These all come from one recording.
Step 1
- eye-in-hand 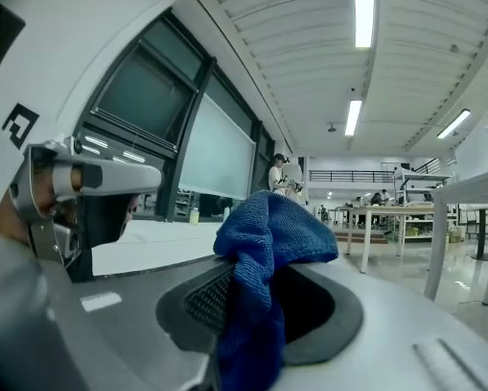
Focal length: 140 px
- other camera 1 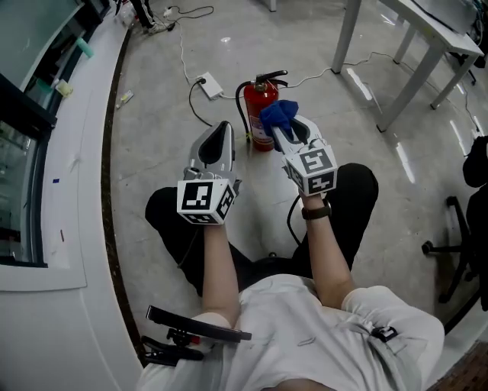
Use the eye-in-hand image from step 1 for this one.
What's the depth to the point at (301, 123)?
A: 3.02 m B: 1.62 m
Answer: A
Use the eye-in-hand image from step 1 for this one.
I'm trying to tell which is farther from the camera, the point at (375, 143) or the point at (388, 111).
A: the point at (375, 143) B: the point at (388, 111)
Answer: A
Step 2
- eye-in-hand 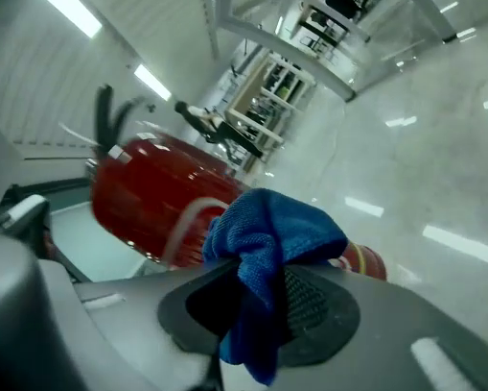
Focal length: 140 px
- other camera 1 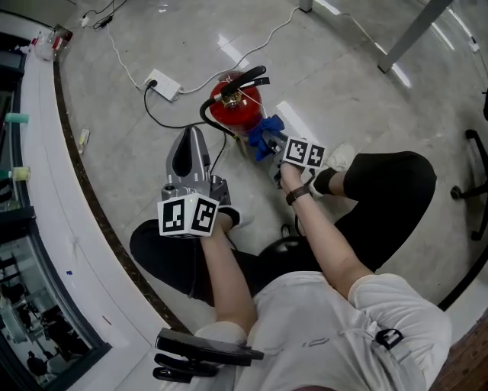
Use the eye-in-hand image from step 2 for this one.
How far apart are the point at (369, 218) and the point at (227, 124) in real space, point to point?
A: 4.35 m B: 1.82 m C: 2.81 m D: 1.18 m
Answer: B
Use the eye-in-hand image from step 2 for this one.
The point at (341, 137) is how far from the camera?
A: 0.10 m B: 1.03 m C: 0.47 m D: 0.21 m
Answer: C
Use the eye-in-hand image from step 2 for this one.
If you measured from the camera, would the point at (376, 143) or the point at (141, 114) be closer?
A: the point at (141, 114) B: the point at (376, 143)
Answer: B
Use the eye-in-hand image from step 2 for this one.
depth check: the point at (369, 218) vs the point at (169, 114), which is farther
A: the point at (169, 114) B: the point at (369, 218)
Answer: A
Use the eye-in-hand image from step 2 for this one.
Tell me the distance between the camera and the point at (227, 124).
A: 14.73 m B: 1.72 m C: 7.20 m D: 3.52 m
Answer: B
